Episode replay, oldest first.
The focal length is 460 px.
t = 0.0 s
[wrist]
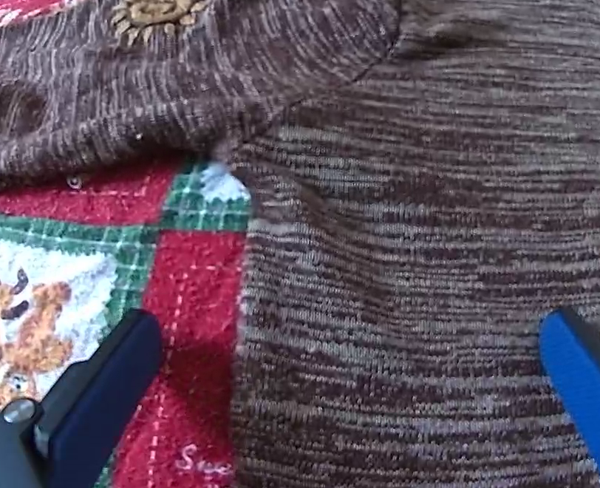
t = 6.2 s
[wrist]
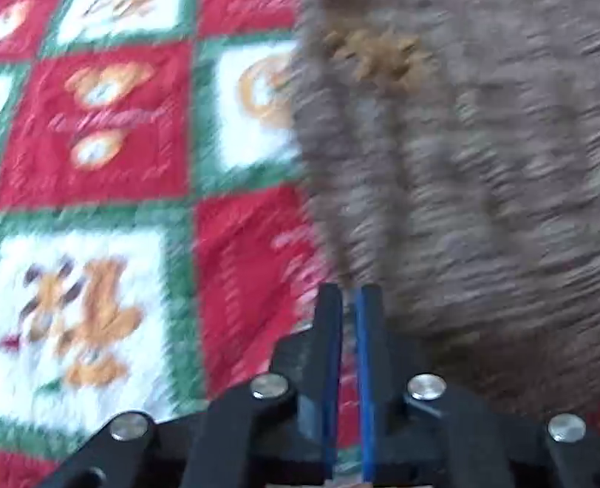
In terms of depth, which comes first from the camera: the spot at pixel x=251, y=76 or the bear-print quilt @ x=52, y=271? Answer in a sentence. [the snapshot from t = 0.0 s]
Of the spot at pixel x=251, y=76 and the bear-print quilt @ x=52, y=271, the one in front from the camera's view is the bear-print quilt @ x=52, y=271.

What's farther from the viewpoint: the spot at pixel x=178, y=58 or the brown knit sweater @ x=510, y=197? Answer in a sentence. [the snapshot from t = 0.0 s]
Depth comparison of the spot at pixel x=178, y=58 and the brown knit sweater @ x=510, y=197: the farther is the spot at pixel x=178, y=58.

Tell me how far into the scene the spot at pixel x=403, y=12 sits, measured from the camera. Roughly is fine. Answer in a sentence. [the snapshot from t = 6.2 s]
The z-distance from the camera to the spot at pixel x=403, y=12 is 0.22 m.

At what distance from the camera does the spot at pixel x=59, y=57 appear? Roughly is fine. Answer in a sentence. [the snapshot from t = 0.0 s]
Measured from the camera, the spot at pixel x=59, y=57 is 0.19 m away.

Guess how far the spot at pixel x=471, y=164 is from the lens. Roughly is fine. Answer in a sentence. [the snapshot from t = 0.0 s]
The camera is separated from the spot at pixel x=471, y=164 by 0.13 m.

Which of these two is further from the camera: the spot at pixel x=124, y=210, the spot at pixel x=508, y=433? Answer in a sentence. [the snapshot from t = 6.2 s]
Comparing the spot at pixel x=508, y=433 and the spot at pixel x=124, y=210, the more distant object is the spot at pixel x=124, y=210.

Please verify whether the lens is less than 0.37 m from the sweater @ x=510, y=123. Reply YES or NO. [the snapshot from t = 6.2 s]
YES

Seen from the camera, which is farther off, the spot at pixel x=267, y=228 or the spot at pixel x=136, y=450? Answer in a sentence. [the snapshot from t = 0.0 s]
Looking at the spot at pixel x=267, y=228 and the spot at pixel x=136, y=450, the one further back is the spot at pixel x=267, y=228.

